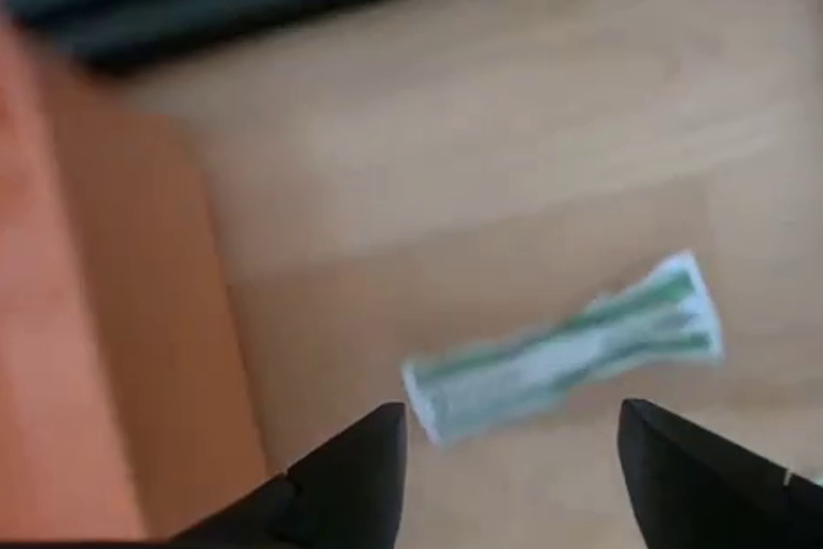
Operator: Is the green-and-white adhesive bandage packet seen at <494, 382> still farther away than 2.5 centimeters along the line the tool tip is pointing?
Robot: yep
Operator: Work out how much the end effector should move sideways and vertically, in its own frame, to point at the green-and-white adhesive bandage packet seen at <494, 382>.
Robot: right 0.1 centimeters, down 2.1 centimeters
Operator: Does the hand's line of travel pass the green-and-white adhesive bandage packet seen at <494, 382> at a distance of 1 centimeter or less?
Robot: nope
